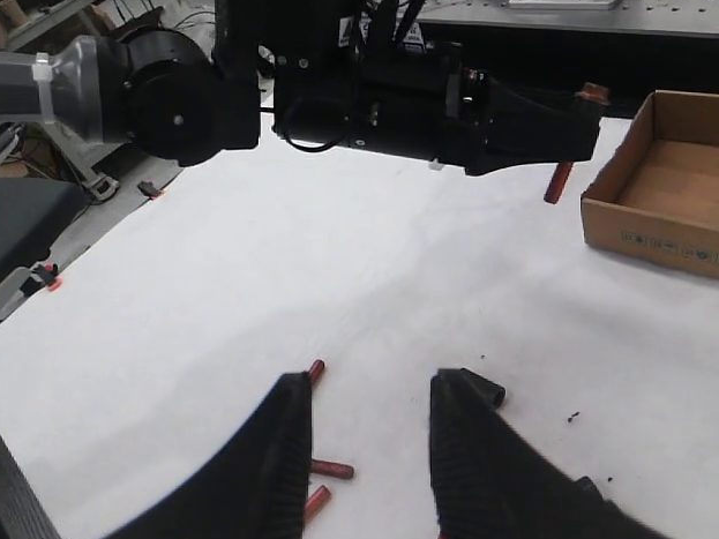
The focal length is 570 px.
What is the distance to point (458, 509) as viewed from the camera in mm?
85

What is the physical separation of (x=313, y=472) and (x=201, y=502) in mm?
373

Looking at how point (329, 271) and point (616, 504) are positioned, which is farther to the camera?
point (329, 271)

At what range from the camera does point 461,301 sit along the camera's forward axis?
479 millimetres

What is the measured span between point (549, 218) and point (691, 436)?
214mm

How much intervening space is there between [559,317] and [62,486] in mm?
438

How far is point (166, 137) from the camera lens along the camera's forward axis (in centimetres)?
30.8

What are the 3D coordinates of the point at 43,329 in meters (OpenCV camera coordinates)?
(-0.361, 0.068, 0.660)

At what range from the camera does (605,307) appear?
43.0cm

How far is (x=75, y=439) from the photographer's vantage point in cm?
53.1

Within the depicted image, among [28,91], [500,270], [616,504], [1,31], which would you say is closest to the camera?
[28,91]

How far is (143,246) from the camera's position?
70.0cm

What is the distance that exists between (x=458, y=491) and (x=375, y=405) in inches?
14.44

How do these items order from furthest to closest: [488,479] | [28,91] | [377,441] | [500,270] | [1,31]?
[1,31] → [500,270] → [377,441] → [28,91] → [488,479]

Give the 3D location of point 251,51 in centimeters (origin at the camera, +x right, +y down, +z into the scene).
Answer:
(-5.8, -11.6, 29.8)

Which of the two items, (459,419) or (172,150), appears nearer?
(459,419)

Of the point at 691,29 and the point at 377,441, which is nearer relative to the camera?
the point at 377,441

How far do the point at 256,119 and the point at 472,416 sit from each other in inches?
10.57

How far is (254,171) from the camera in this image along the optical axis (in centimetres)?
72.5

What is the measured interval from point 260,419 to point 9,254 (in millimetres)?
1603

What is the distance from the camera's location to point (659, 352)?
0.394 meters

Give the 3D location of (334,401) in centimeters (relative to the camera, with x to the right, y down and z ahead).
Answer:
(-2.0, 10.5, 46.0)

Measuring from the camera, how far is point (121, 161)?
239.3 cm
